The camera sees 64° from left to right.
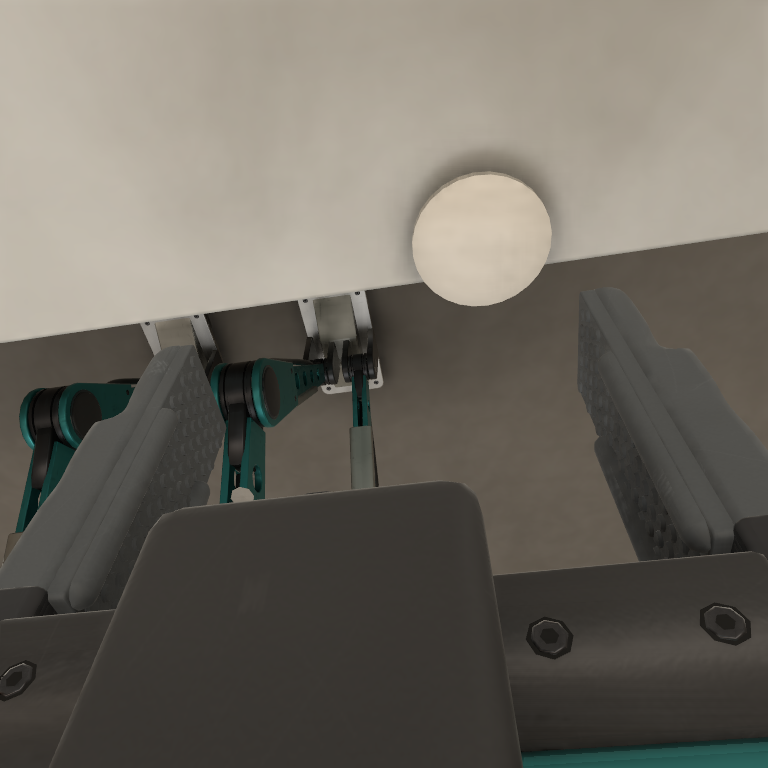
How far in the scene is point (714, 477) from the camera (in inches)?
3.59

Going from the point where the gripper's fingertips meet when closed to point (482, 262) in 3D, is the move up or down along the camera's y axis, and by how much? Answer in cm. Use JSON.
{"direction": "up", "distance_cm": 3.2}

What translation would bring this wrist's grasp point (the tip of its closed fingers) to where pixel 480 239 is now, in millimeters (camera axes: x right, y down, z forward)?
(27, -38, 23)

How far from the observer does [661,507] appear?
0.10 meters

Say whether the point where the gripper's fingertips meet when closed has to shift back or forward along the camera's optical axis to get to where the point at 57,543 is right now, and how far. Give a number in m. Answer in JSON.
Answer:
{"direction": "back", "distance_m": 0.056}

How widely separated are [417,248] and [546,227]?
39 millimetres

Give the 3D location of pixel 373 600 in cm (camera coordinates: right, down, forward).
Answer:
(-0.1, 1.6, 4.6)

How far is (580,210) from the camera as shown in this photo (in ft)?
0.62

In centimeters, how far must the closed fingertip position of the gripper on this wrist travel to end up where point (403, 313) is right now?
90.8

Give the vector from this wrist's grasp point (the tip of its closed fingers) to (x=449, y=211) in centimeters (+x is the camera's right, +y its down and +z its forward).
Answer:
(1.8, -4.5, 1.9)

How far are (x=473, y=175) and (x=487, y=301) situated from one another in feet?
0.13

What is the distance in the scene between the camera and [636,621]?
0.07 m

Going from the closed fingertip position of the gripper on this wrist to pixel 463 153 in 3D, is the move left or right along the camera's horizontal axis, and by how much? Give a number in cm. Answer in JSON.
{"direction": "right", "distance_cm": 2.2}

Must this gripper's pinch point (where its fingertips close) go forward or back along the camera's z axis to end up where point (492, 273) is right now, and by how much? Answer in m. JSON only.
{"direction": "forward", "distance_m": 0.029}

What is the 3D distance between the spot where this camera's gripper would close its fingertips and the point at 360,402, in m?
0.81

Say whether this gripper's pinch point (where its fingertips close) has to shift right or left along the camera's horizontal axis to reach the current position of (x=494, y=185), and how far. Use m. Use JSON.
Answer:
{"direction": "right", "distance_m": 0.030}

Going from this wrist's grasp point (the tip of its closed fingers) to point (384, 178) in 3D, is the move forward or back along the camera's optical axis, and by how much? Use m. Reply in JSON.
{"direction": "forward", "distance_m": 0.025}

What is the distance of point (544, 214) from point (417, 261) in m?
0.04

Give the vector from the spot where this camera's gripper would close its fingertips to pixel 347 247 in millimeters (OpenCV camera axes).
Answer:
(-13, -38, 38)

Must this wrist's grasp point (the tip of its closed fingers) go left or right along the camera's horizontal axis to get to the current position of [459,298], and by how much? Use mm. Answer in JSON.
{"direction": "right", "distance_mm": 23}
